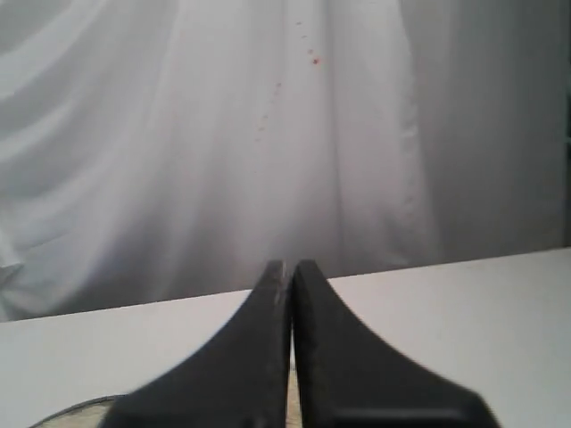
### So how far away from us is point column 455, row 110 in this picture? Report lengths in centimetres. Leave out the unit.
76.6

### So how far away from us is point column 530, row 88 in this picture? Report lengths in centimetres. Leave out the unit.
74.7

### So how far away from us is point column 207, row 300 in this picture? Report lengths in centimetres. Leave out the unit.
72.6

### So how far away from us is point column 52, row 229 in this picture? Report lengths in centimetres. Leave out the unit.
91.6

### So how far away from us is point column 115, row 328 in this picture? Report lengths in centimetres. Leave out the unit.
70.7

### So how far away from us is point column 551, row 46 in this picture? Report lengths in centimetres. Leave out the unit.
72.4

